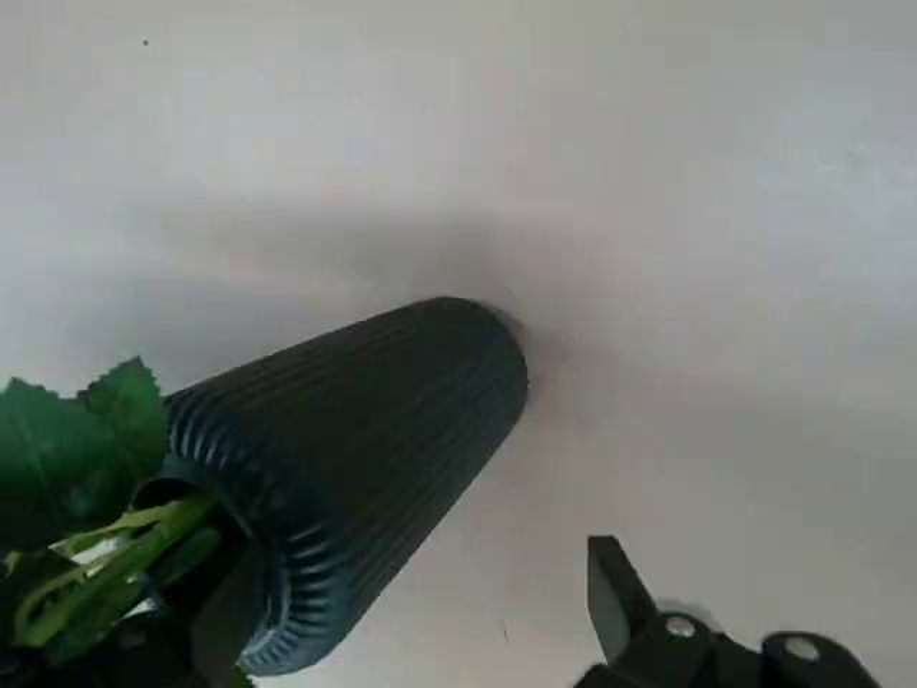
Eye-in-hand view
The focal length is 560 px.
In the picture from the camera on the wrist, what's the up/down difference between the black vase and the gripper's direction line?
Answer:
up by 0.022 m
What's the sideways correction so the jaws line up with the black vase?
Answer:
left by 0.030 m
